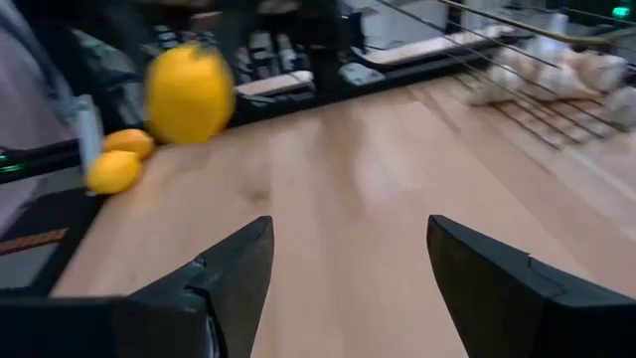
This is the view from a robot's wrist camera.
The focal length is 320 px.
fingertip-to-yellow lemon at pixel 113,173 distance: 425 millimeters
